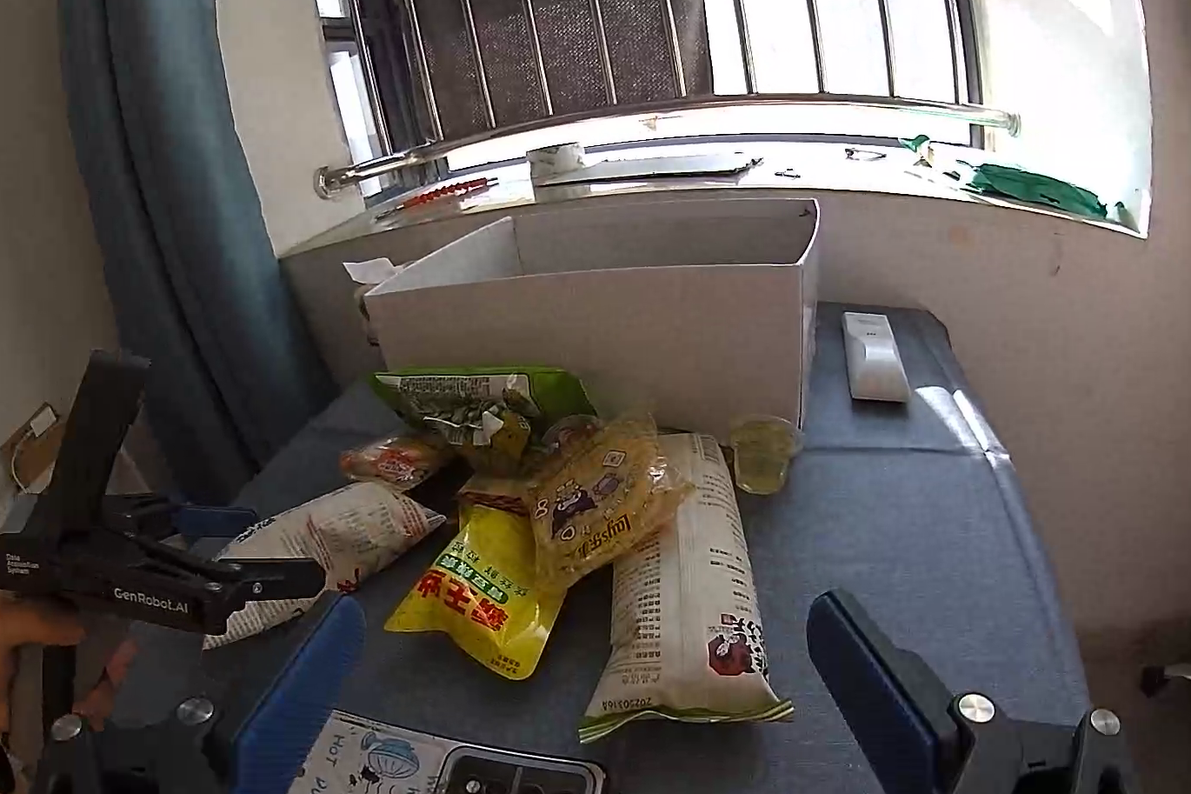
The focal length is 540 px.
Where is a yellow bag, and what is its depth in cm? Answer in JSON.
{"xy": [482, 592], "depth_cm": 23.2}
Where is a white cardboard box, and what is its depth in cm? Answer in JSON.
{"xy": [679, 305], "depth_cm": 28.3}
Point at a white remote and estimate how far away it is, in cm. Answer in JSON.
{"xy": [873, 356], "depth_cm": 34.7}
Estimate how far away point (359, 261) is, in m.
0.66
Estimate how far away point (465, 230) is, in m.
0.59
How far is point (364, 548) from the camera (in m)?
0.27
